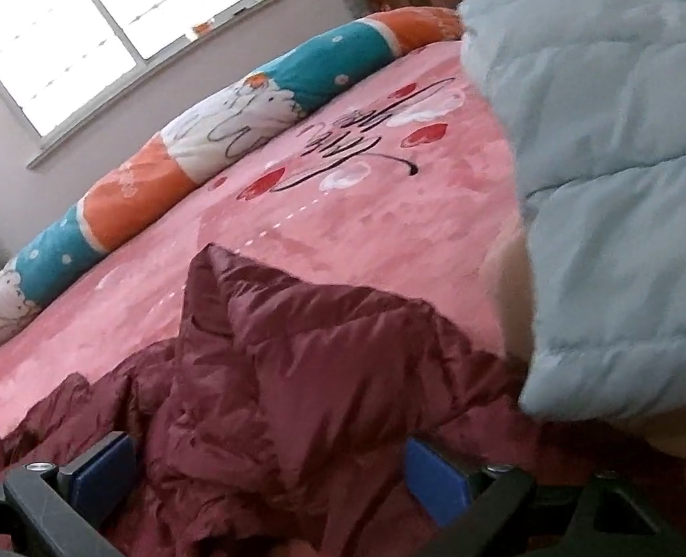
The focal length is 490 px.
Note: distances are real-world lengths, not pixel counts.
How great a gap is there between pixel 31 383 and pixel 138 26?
205.5cm

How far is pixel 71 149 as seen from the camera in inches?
77.25

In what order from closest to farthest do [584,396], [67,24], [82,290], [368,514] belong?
[584,396] → [368,514] → [82,290] → [67,24]

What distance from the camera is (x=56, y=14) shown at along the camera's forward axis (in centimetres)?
181.2

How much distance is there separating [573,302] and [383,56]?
3.020ft

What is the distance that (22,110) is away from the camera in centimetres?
186.1

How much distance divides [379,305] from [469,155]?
0.277 meters

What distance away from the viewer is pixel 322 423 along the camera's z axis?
5.45 inches

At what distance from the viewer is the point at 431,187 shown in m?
0.385

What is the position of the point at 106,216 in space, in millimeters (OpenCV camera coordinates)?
(-465, -133, 898)

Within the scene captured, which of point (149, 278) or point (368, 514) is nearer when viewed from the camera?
point (368, 514)

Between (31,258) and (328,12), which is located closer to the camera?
(31,258)

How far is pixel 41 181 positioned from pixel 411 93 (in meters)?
2.007

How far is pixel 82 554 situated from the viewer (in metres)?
0.055

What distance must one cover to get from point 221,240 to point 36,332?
0.435 metres

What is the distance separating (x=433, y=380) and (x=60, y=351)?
22.33 inches

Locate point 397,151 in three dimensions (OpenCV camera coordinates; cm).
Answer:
(5.5, -12.5, 47.5)

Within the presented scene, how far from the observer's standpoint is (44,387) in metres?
0.487

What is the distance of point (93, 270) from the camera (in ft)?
2.865

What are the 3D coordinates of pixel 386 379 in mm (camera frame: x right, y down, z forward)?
(13, 29, 142)

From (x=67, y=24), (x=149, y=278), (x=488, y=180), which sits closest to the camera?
(x=488, y=180)

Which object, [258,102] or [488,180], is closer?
[488,180]

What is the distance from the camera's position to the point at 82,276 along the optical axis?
2.945 ft
